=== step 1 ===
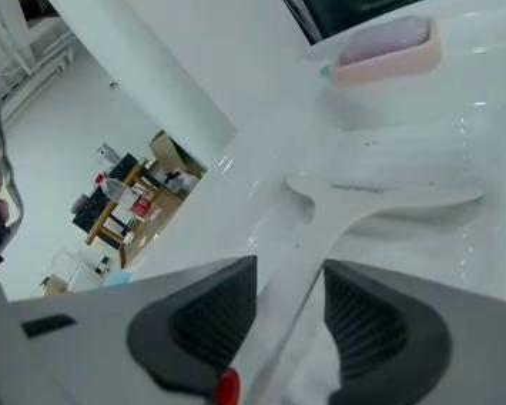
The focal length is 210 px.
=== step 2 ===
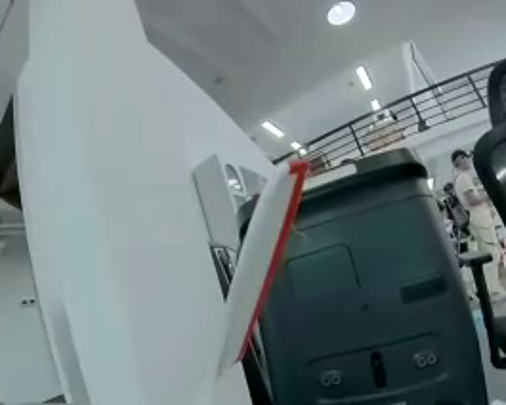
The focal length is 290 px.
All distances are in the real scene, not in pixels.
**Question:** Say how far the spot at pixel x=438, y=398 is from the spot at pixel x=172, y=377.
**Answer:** 61.7 cm

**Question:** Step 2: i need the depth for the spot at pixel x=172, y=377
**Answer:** 36.8 cm

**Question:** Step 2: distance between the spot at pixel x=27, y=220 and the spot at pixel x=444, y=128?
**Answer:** 620.0 cm

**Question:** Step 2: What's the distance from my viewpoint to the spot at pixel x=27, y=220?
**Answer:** 113.3 cm

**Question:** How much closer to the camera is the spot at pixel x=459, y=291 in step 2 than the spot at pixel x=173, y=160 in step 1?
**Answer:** 74.0 cm

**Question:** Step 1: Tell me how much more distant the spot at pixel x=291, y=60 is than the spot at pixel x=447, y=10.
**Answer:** 18.6 cm

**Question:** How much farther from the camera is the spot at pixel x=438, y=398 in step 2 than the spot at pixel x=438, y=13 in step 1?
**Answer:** 40.9 cm

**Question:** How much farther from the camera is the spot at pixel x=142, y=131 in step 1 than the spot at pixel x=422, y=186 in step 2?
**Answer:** 233.6 cm

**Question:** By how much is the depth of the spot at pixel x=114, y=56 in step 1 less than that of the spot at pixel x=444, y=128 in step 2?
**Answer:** 487.3 cm

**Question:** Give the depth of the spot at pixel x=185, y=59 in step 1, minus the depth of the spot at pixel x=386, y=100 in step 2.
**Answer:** -579.5 cm

